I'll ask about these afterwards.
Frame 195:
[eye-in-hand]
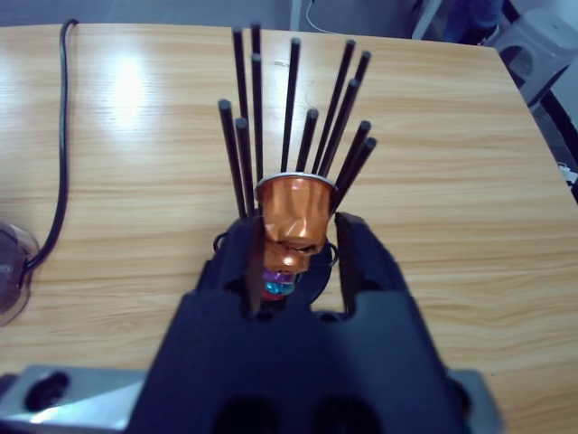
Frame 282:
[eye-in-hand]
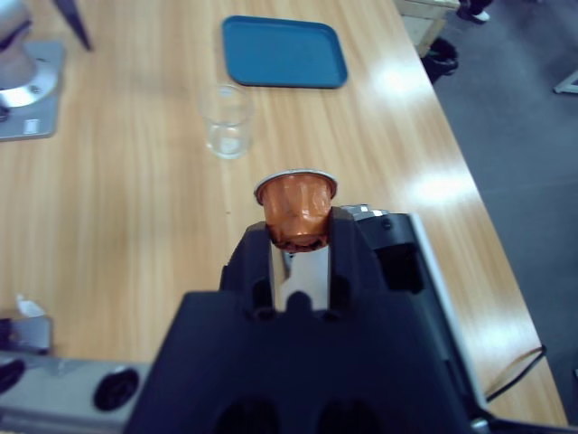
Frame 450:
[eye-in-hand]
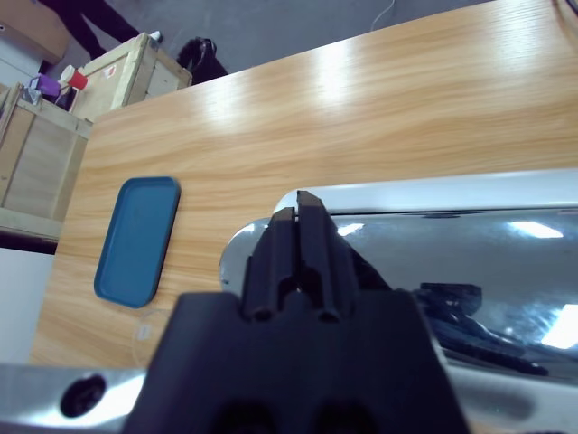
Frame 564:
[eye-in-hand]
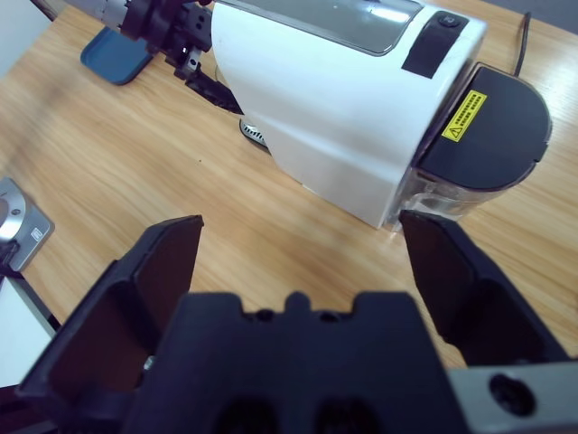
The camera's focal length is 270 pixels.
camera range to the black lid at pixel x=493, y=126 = 193 millimeters.
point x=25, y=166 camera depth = 507 millimeters.
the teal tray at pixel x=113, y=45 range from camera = 549 millimeters.
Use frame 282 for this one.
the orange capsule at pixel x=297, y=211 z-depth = 107 millimeters.
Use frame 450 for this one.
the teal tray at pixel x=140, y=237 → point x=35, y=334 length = 363 millimeters.
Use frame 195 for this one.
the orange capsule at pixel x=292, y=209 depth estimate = 109 millimeters.
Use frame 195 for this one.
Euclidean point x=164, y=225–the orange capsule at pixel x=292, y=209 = 205 millimeters.
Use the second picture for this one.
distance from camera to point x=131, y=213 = 376 millimeters.
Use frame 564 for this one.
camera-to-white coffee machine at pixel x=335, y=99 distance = 192 millimeters.
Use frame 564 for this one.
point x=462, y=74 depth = 180 millimeters.
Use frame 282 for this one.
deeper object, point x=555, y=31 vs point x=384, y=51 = Point x=555, y=31.
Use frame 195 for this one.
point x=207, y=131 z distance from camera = 319 millimeters.
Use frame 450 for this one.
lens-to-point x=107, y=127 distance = 604 millimeters.
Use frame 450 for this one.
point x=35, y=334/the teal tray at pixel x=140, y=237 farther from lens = Point x=35, y=334.
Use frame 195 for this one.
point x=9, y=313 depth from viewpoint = 209 millimeters.
